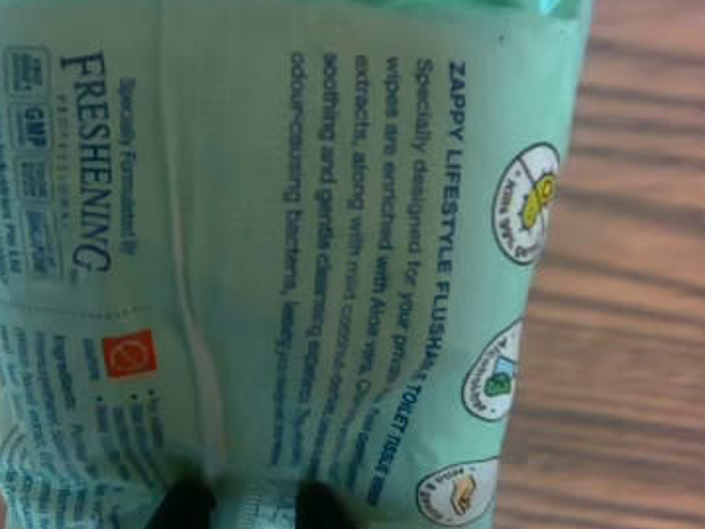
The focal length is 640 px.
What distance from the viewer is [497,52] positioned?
0.070m

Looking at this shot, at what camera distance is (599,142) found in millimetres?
98

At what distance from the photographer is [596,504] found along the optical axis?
113 millimetres

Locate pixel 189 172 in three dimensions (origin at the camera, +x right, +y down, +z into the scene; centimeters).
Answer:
(-1.8, -1.0, 7.0)

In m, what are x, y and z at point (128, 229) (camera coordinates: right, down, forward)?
(-0.026, -0.004, 0.072)

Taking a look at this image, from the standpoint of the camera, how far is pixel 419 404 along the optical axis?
0.274 feet

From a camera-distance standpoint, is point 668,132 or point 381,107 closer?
point 381,107

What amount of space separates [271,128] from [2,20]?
0.098 ft

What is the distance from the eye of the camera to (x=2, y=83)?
0.064 m

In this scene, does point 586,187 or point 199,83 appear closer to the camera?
point 199,83

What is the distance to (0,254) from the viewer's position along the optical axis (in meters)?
0.071

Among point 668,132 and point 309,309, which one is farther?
point 668,132

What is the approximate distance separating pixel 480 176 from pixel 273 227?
24mm

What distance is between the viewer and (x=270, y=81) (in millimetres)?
68

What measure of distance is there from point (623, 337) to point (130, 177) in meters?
0.079

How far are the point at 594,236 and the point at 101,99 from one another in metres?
0.074

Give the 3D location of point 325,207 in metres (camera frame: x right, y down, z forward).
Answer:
(-0.003, -0.006, 0.073)

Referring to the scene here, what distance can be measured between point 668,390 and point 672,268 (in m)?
0.020

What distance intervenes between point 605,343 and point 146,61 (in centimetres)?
8.1

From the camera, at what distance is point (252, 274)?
0.075 metres

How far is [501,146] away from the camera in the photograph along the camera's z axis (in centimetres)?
7.3
